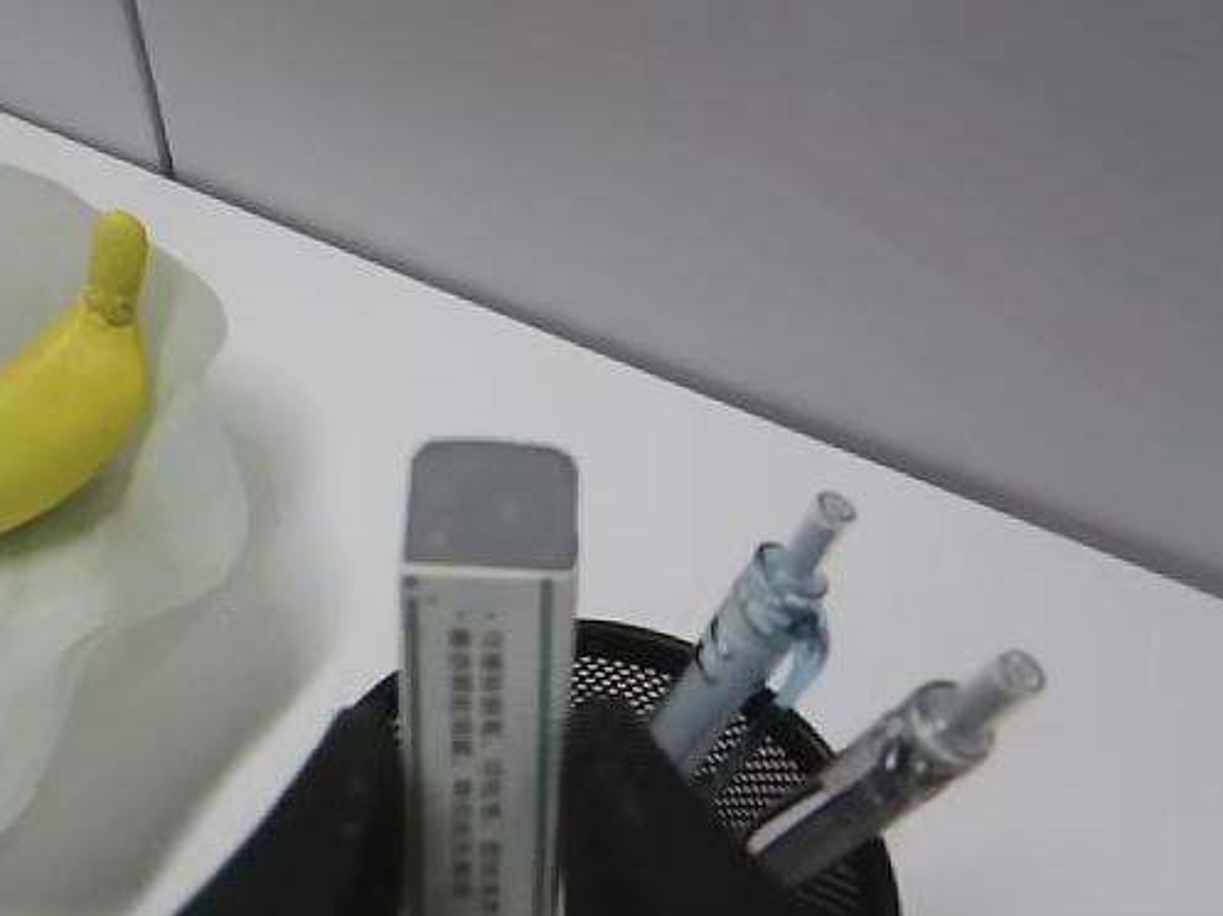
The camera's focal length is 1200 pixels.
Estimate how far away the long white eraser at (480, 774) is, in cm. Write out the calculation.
Actual size ≈ 1.5 cm
Edge pixels: (405, 774), (560, 775)
Apparent size = √((560 − 405)² + (775 − 774)²) = 155 px
Distance = focal length × actual size / apparent size = 1200 × 1.5 / 155 = 11.6 cm
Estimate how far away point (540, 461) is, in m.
0.11
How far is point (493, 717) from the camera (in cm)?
11.1
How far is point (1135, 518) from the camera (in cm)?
30.1
